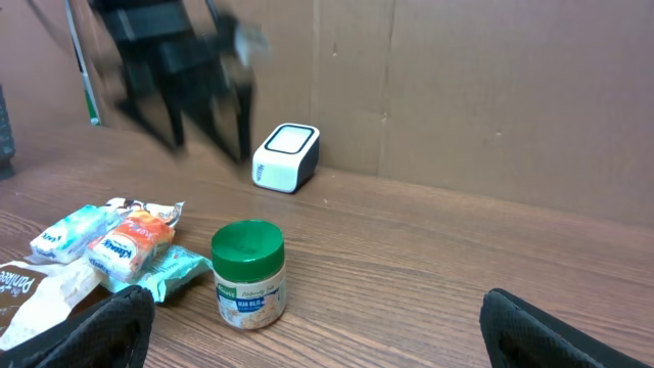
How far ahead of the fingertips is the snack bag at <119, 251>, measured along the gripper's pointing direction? 18.9 centimetres
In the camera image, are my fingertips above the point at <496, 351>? yes
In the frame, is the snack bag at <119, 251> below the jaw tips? no
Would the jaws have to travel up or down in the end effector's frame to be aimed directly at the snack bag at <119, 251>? down
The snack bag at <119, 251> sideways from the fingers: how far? 20.0 centimetres to the left
